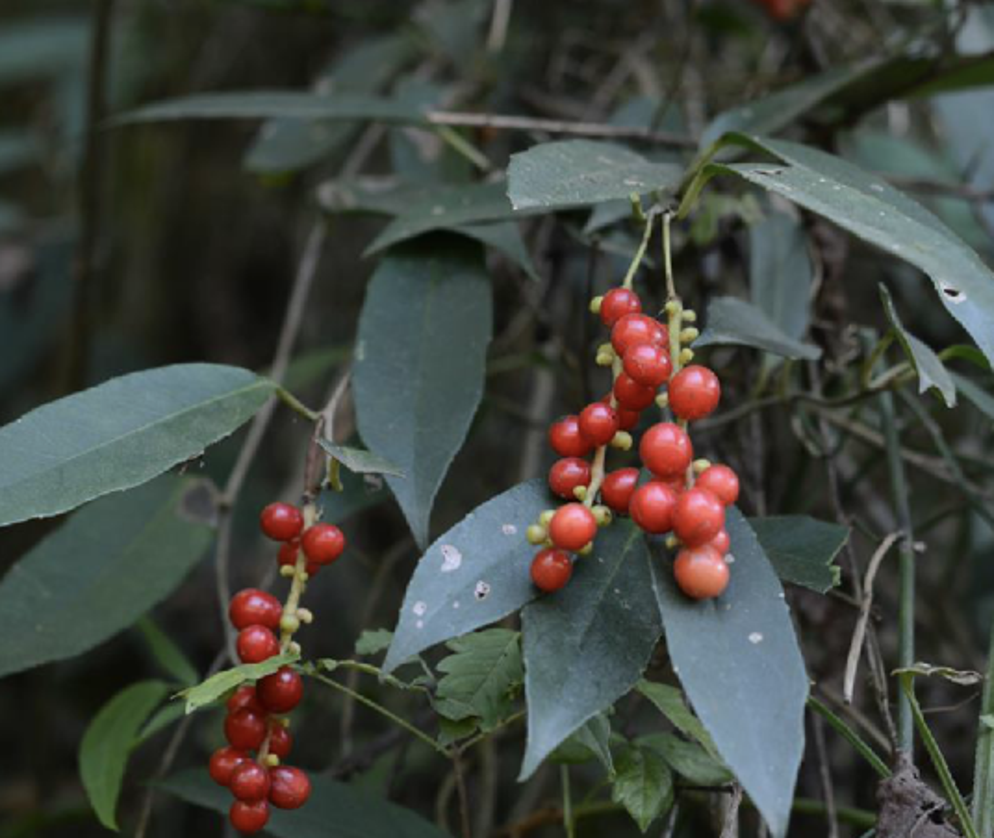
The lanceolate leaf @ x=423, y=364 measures 2.9 centimeters across.
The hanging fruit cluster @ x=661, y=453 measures 3.4 centimeters across.
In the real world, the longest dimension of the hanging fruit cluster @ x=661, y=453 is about 6.2 centimeters.
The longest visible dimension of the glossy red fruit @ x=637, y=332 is 1.1 centimeters.
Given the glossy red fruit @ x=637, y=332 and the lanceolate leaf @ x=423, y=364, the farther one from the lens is the lanceolate leaf.
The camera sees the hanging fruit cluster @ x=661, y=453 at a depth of 32.4 centimeters.
